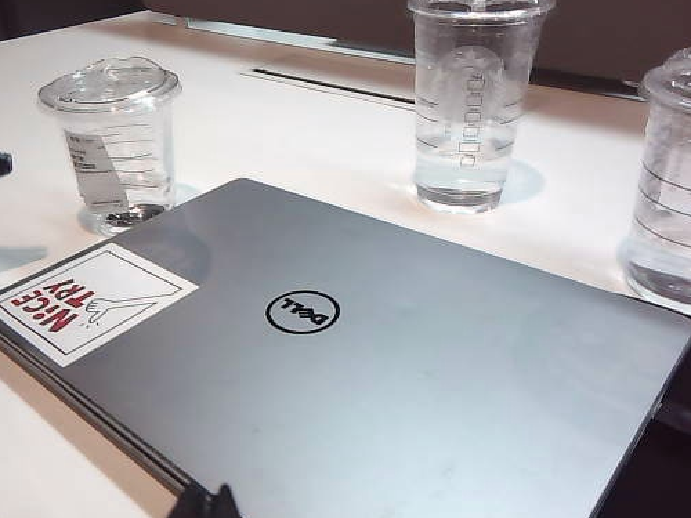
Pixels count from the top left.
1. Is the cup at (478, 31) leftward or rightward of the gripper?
That's right.
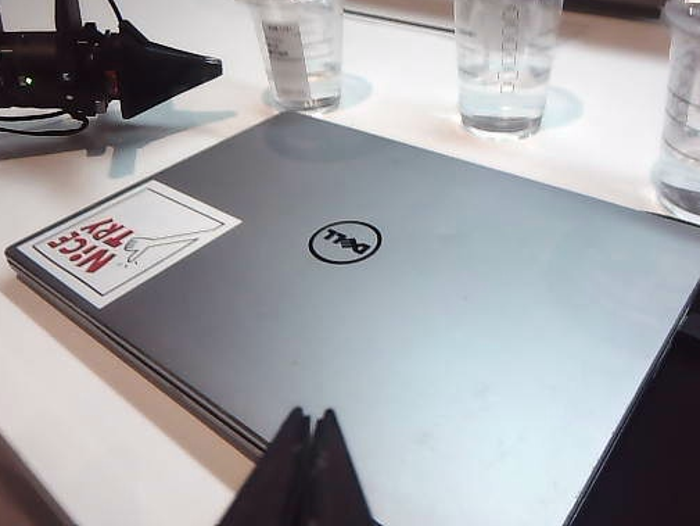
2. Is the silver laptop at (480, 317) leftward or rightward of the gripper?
That's right.
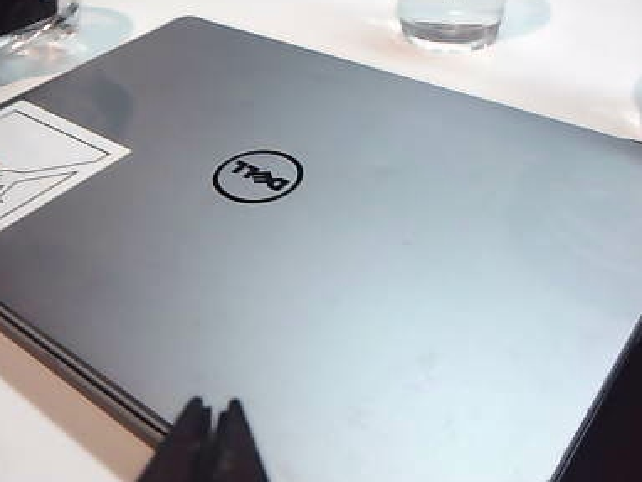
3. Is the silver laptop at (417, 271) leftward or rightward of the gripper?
That's right.
